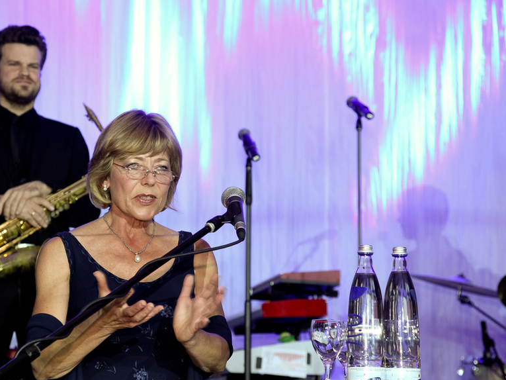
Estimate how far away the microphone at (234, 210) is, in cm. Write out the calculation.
Edges: (239, 187), (239, 238)
True span parallel to the image plane ≈ 11.5 cm
Span in the image = 238 - 187 = 51 px
Focal length ≈ 1320 px
Distance from the camera = focal length · true span / span in the image = 1320 · 11.5 / 51 = 297.6 cm
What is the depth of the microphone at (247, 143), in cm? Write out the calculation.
Edges: (242, 129), (256, 161)
True span parallel to the image plane ≈ 18.5 cm
Span in the image = √((256 - 242)² + (161 - 129)²) = 35 px
Distance from the camera = focal length · true span / span in the image = 1320 · 18.5 / 35 = 697.7 cm
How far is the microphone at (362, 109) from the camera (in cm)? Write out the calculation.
Edges: (348, 97), (371, 119)
True span parallel to the image plane ≈ 19.2 cm
Span in the image = √((371 - 348)² + (119 - 97)²) = 32 px
Distance from the camera = focal length · true span / span in the image = 1320 · 19.2 / 32 = 792.0 cm
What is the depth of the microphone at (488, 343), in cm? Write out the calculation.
Edges: (485, 321), (486, 364)
True span parallel to the image plane ≈ 25.9 cm
Span in the image = √((486 - 485)² + (364 - 321)²) = 43 px
Distance from the camera = focal length · true span / span in the image = 1320 · 25.9 / 43 = 795.1 cm
